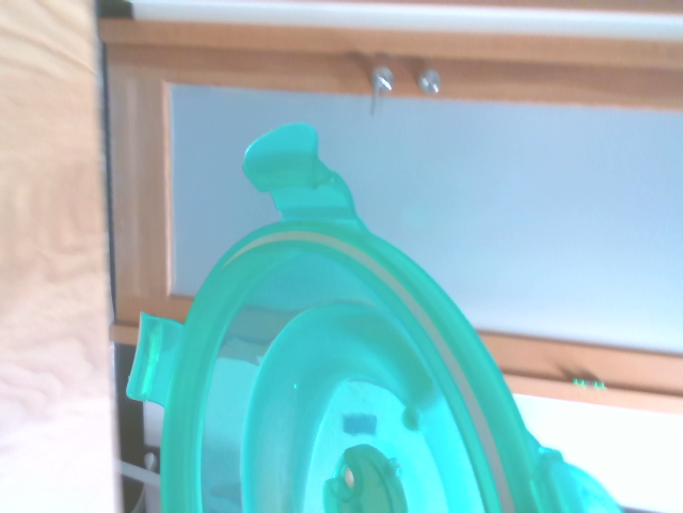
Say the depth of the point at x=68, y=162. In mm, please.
About 445 mm from the camera.
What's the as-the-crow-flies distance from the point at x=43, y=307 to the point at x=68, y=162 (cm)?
Around 9.9 cm, point to point.
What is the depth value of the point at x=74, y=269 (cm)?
I'd estimate 45.9 cm.
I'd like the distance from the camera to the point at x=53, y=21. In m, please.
0.421 m or so.
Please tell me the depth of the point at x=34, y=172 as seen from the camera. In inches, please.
Somewhere near 16.3 in.
